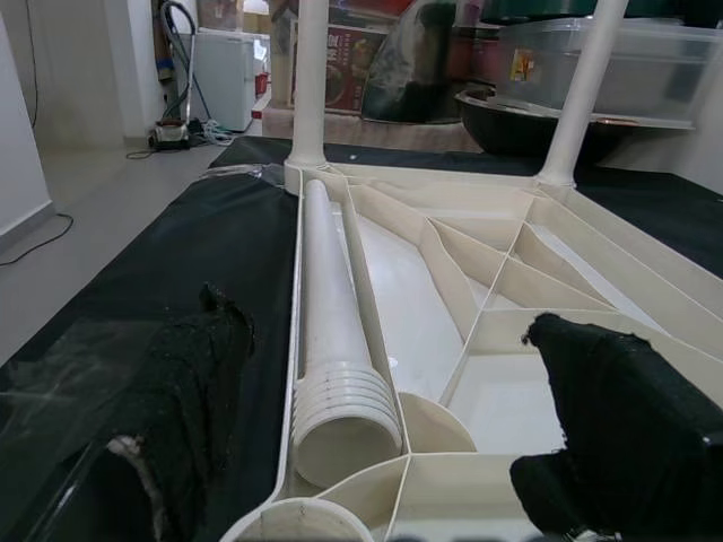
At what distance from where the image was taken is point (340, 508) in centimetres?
13.2

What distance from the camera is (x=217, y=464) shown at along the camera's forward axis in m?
0.080

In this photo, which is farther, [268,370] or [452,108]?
[452,108]

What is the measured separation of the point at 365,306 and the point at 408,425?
0.103 m

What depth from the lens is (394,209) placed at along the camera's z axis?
47.5cm

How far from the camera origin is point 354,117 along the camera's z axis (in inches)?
42.62

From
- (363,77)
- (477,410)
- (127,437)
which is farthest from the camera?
(363,77)

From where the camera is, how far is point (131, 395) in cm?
6.4

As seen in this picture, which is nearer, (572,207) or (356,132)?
(572,207)

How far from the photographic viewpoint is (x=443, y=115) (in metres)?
1.148

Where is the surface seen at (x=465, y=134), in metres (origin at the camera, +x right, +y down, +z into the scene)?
(0.222, -0.309, 1.047)

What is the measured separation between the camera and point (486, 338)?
0.305 m

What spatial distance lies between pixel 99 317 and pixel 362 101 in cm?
88.7

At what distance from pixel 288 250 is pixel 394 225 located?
0.369ft

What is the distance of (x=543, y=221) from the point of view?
1.742 feet

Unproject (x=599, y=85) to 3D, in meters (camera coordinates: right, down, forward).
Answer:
(0.273, -0.221, 0.546)

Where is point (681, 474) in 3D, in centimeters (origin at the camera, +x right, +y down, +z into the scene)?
(4.3, 2.7, 6.3)

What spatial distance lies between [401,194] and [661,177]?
549 mm

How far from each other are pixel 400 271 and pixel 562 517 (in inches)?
12.43

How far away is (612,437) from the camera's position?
3.02 inches

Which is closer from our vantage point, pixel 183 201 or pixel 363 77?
pixel 183 201

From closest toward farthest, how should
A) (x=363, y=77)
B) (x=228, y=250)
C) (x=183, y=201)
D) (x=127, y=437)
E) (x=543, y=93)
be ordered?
(x=127, y=437) → (x=228, y=250) → (x=183, y=201) → (x=543, y=93) → (x=363, y=77)
